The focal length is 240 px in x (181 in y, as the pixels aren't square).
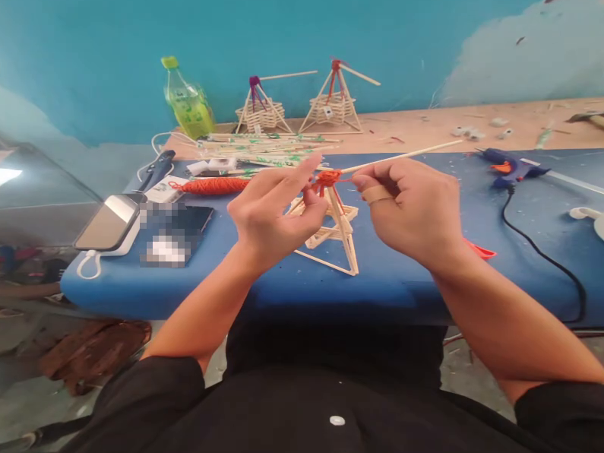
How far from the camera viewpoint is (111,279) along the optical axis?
358mm

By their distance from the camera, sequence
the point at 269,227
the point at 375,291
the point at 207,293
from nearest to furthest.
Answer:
1. the point at 269,227
2. the point at 207,293
3. the point at 375,291

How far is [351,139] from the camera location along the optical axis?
60.2 centimetres

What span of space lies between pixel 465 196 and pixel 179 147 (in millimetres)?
632

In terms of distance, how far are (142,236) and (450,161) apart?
612 millimetres

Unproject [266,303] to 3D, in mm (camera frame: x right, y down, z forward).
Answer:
(-53, 152, 350)

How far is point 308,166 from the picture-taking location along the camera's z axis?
0.734ft

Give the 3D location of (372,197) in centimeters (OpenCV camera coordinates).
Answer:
(6.5, -3.5, 24.2)

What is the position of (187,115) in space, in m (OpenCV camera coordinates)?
(-0.267, -0.338, 0.560)

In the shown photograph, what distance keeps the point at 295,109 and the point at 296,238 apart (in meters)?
0.642

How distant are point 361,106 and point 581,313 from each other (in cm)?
68.9

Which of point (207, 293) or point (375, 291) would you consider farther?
point (375, 291)

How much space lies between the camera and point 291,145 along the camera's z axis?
0.563 m

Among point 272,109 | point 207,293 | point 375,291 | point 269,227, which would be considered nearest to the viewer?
point 269,227

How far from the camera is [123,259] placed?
39.1cm

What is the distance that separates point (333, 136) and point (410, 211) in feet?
1.549

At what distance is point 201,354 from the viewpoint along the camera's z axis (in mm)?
292

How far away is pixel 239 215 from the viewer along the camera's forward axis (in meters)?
0.212

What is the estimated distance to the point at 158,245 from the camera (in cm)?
40.6

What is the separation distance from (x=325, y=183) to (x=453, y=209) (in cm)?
11.5

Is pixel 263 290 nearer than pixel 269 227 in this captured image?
No

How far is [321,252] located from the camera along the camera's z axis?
374mm
